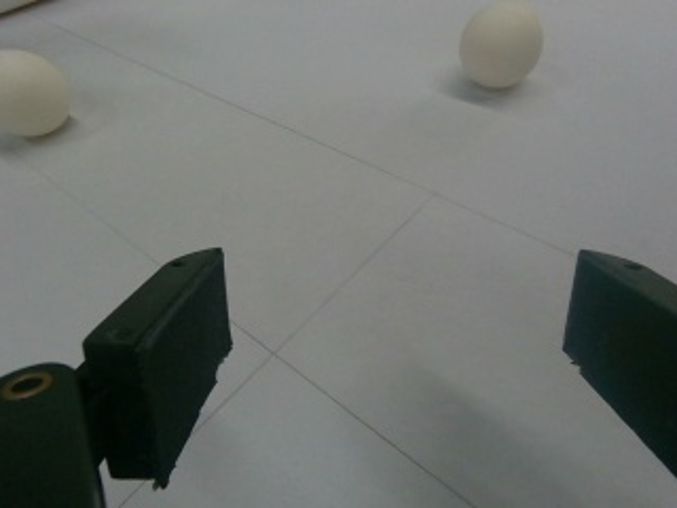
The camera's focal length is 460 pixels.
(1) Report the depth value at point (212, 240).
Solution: Its depth is about 18.0 cm.
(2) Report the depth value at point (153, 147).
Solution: Its depth is about 22.5 cm.
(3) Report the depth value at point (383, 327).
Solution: Its depth is about 14.8 cm.
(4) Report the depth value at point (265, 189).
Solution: Its depth is about 19.8 cm.
